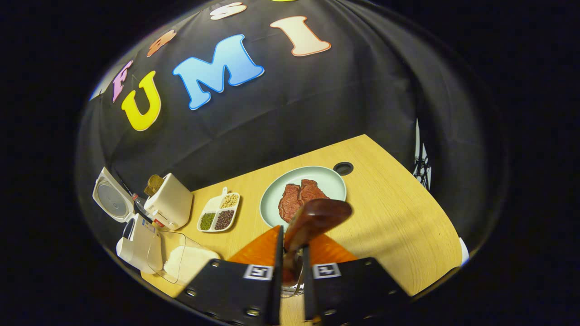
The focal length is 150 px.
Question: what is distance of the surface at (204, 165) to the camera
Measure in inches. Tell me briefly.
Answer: Measured from the camera, the surface at (204, 165) is 24.0in away.

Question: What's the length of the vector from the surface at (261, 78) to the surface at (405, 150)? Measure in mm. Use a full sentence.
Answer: The real-world distance between the surface at (261, 78) and the surface at (405, 150) is approximately 709mm.

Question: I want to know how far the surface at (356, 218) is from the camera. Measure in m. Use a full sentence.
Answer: The surface at (356, 218) has a depth from the camera of 0.242m.

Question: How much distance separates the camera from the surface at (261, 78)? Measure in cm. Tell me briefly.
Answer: The surface at (261, 78) appears at a camera distance of 44.4cm.

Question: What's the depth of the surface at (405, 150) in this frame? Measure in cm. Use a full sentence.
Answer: The z-distance from the camera to the surface at (405, 150) is 51.7cm.

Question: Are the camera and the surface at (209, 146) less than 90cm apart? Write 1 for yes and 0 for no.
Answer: 1

